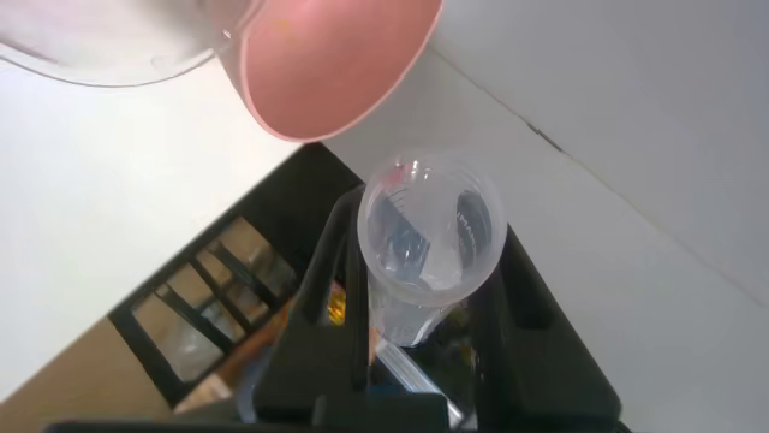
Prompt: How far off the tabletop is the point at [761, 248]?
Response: about 34.3 cm

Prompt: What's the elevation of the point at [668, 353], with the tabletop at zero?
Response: about 40.6 cm

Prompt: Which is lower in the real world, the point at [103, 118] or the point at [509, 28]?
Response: the point at [103, 118]

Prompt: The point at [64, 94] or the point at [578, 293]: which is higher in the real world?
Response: the point at [578, 293]

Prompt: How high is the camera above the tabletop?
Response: about 20.2 cm

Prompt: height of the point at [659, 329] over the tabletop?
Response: about 38.2 cm

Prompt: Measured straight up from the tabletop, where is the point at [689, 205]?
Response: about 29.0 cm

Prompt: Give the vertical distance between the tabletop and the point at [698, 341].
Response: about 40.6 cm

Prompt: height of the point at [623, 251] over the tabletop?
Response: about 29.8 cm

